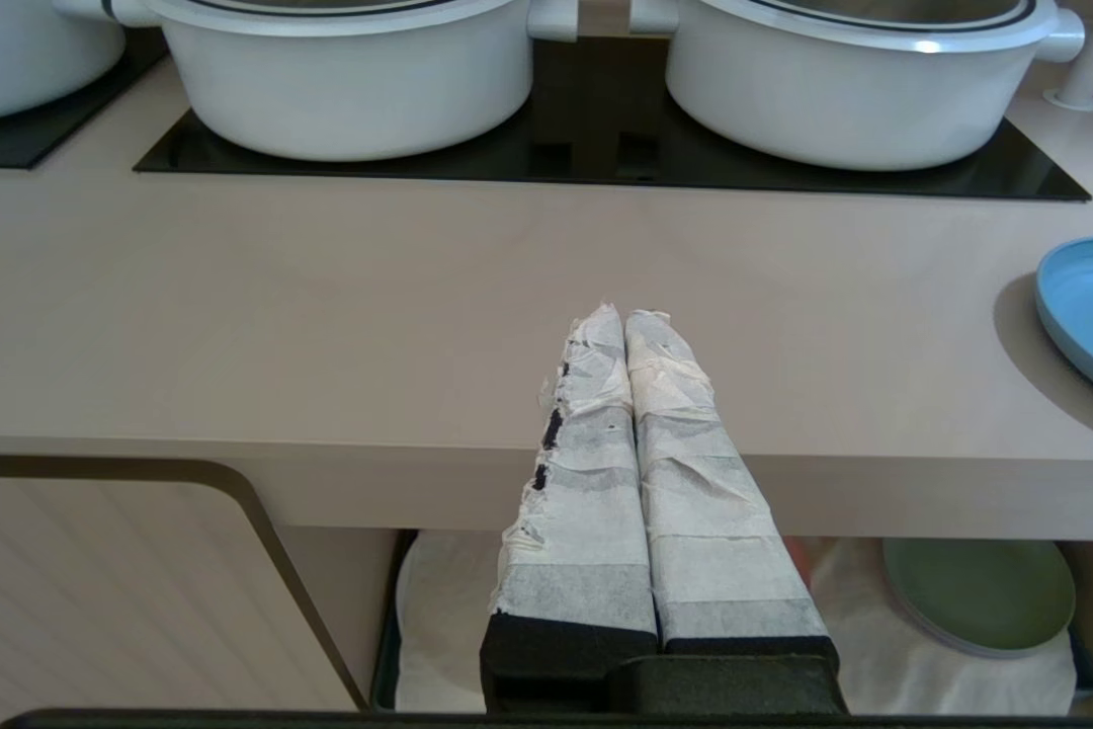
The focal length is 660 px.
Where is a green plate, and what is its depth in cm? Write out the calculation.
Location: (977, 593)
Edges: (893, 593), (1075, 596)
Apparent size = √((1075 − 893)² + (596 − 593)²) = 182 px
Actual size ≈ 19.9 cm
Depth = focal length × actual size / apparent size = 660 × 19.9 / 182 = 72.2 cm
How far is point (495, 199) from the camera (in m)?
0.525
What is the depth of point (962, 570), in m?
0.768
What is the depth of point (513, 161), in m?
0.569
